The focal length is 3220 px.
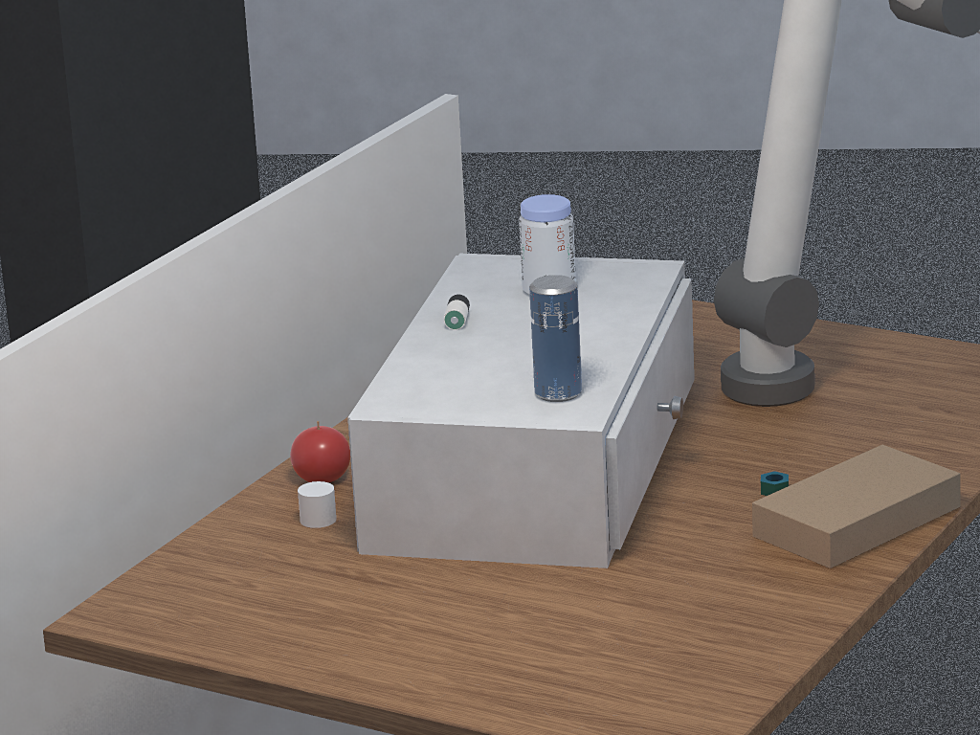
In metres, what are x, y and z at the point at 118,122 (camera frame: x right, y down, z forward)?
(-0.550, -0.362, 4.758)

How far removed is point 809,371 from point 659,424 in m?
0.27

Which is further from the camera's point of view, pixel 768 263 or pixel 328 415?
pixel 328 415

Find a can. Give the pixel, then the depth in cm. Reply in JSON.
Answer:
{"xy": [555, 338], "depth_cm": 353.6}

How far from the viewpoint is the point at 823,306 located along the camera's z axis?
594.2cm

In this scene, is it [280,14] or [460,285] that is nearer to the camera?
[460,285]

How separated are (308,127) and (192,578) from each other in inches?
133.44

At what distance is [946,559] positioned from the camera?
4949mm

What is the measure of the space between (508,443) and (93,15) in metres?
1.42

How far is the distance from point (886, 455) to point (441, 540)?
52.7 centimetres

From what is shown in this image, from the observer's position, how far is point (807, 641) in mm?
3367

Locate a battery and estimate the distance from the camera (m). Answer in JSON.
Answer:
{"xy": [456, 312], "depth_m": 3.774}

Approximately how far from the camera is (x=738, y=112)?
6.76 meters

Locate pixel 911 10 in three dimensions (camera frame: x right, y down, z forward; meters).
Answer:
(0.512, -0.434, 3.902)

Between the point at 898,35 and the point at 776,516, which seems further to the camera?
the point at 898,35

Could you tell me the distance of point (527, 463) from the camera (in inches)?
138.70

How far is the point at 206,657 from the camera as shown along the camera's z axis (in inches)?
133.91

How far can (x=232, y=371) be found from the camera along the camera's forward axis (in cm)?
397.8

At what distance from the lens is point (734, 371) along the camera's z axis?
395.8 centimetres
